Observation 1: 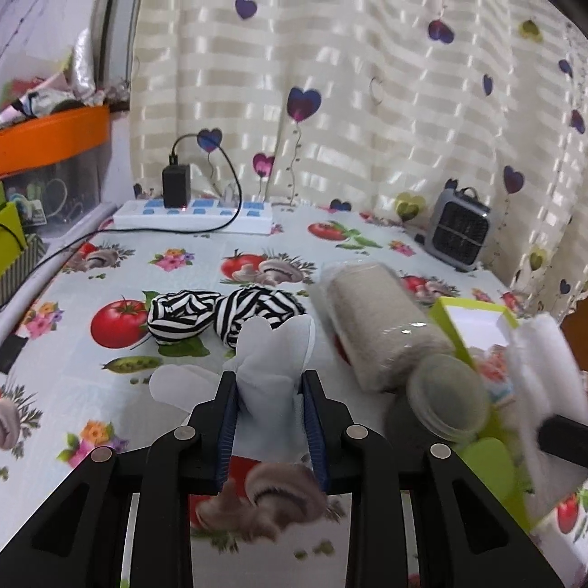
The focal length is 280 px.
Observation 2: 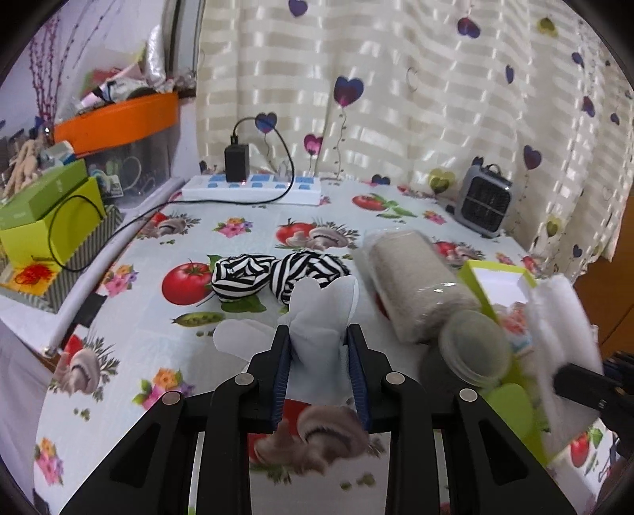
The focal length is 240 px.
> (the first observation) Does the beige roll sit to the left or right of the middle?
right
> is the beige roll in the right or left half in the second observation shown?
right
